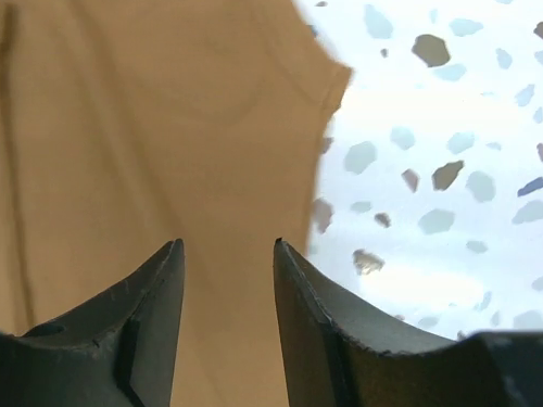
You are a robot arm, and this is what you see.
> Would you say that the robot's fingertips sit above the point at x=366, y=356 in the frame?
yes
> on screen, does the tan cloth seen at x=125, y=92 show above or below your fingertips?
above
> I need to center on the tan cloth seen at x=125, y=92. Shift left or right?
left
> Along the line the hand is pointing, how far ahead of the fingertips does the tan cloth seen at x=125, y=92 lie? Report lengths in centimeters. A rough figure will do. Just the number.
14
